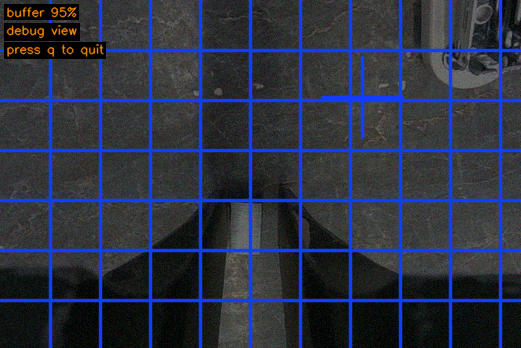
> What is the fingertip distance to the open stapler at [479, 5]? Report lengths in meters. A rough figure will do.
0.10
